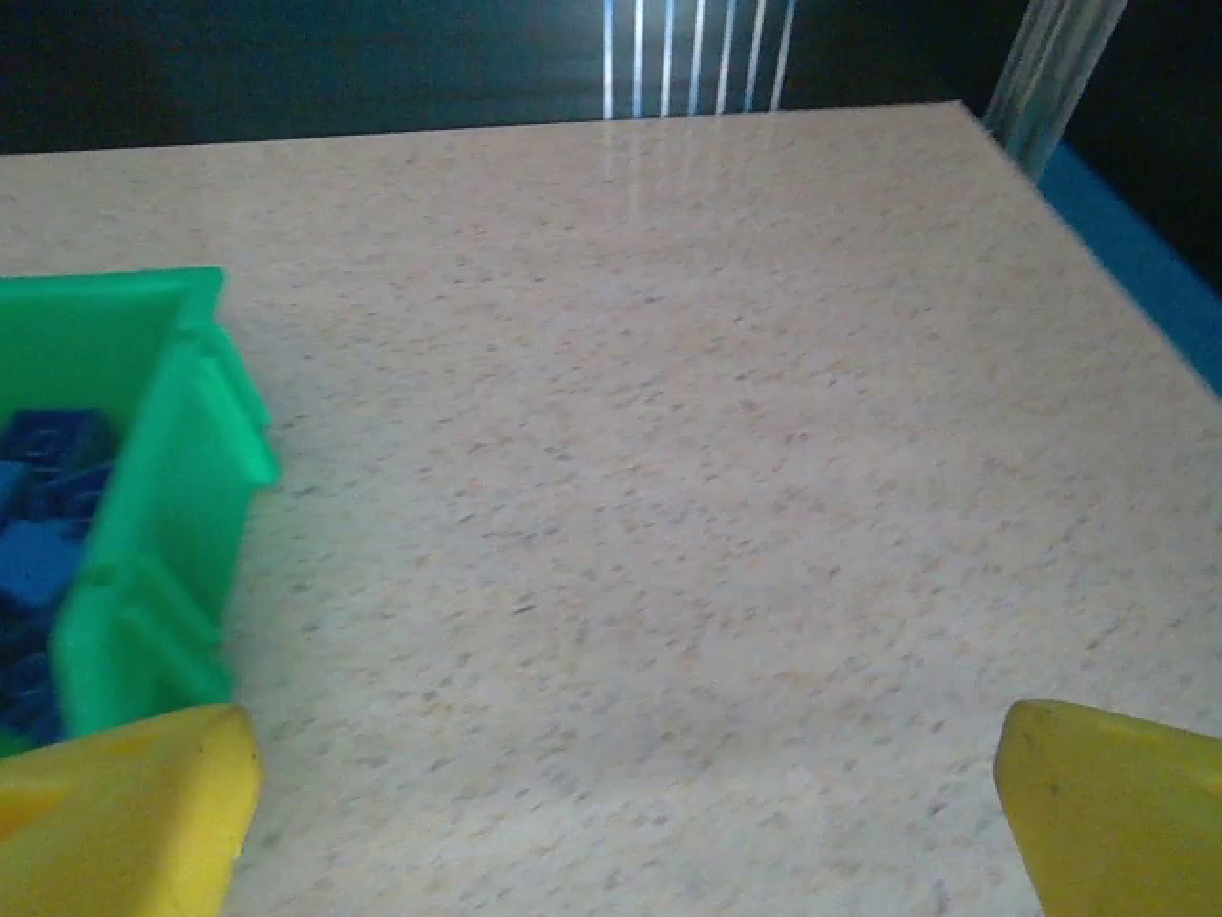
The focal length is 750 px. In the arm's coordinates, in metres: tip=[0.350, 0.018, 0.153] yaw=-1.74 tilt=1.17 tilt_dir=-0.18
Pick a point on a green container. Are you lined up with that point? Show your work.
Green container: at (125, 344)
Going straight down, the gripper lands: below the picture
Error right in the picture ~ -0.174 m
Error up in the picture ~ 0.170 m
Picture right, in the arm's axes = (cos(yaw), sin(yaw)) = (cos(-1.74), sin(-1.74)) = (-0.168, -0.986)
Picture up, in the arm's axes = (-sin(yaw), cos(yaw)) = (0.986, -0.168)
Move = error right * picture right + error up * picture up = -0.174 * (-0.168, -0.986) + 0.170 * (0.986, -0.168) = (0.197, 0.143) m
Target = tip + move = (0.350, 0.018) + (0.197, 0.143) = (0.547, 0.161) m
Length of the move = sqrt(0.197**2 + 0.143**2) = 0.243 m
Lined up (within 0.02 m)? 0.243 >= 0.02, so no
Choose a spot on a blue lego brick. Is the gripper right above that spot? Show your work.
Blue lego brick: at (52, 440)
Going straight down, the gripper lands: below the picture
Error right in the picture ~ -0.211 m
Error up in the picture ~ 0.155 m
Picture right, in the arm's axes = (cos(yaw), sin(yaw)) = (cos(-1.74), sin(-1.74)) = (-0.168, -0.986)
Picture up, in the arm's axes = (-sin(yaw), cos(yaw)) = (0.986, -0.168)
Move = error right * picture right + error up * picture up = -0.211 * (-0.168, -0.986) + 0.155 * (0.986, -0.168) = (0.188, 0.182) m
Target = tip + move = (0.350, 0.018) + (0.188, 0.182) = (0.538, 0.200) m
Length of the move = sqrt(0.188**2 + 0.182**2) = 0.262 m
Lined up (within 0.02 m)? 0.262 >= 0.02, so no
